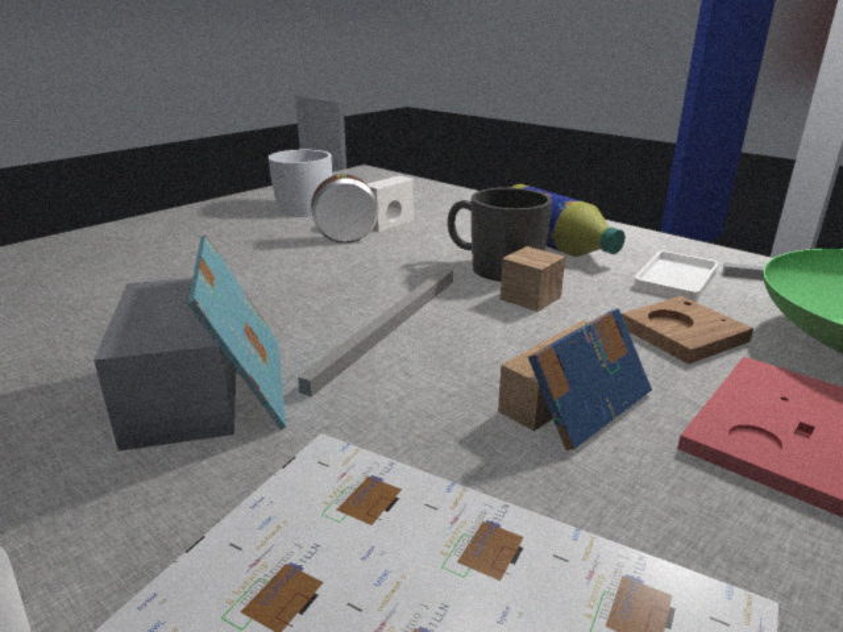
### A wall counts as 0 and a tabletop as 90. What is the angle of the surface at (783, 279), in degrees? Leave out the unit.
43

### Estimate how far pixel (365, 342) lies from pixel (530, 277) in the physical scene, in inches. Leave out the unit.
7.3

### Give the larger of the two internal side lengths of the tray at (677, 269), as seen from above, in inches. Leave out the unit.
4.0

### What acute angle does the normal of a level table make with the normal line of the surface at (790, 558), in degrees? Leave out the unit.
0

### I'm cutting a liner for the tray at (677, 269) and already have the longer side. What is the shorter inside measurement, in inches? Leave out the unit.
2.5

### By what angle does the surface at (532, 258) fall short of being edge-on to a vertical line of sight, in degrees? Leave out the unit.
89

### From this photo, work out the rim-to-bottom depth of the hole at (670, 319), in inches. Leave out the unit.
0.3

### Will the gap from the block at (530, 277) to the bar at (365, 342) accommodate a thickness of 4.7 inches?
no

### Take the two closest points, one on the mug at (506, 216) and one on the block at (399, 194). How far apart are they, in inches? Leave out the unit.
5.3

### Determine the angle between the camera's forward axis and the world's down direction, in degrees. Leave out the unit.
64

